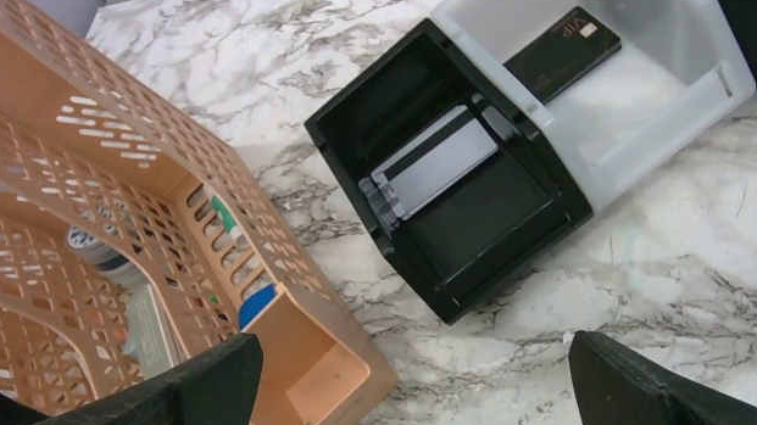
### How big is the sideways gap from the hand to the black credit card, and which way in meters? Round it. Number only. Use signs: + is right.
+0.12

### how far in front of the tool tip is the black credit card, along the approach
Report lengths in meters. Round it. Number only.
0.32

